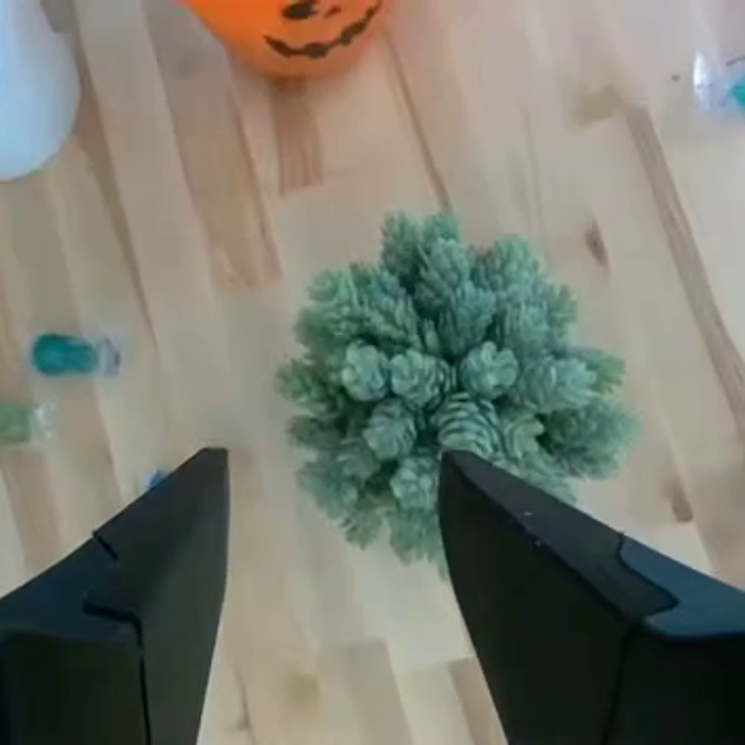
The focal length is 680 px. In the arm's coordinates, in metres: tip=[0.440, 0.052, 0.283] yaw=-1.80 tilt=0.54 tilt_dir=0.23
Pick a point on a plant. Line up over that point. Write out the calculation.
Plant: at (461, 377)
Spot straight below the gripper: (438, 466)
Offset right in the image ≈ 0.016 m
Offset up in the image ≈ 0.034 m
Image right, in the arm's axes = (cos(yaw), sin(yaw)) = (cos(-1.80), sin(-1.80)) = (-0.227, -0.974)
Image up, in the arm's axes = (-sin(yaw), cos(yaw)) = (0.974, -0.227)
Move = offset right * image right + offset up * image up = 0.016 * (-0.227, -0.974) + 0.034 * (0.974, -0.227) = (0.029, -0.023) m
Target = tip + move = (0.440, 0.052) + (0.029, -0.023) = (0.469, 0.029) m
Length of the move = sqrt(0.029^2 + (-0.023)^2) = 0.037 m
Lined up already (within 0.02 m)? 0.037 >= 0.02, so no
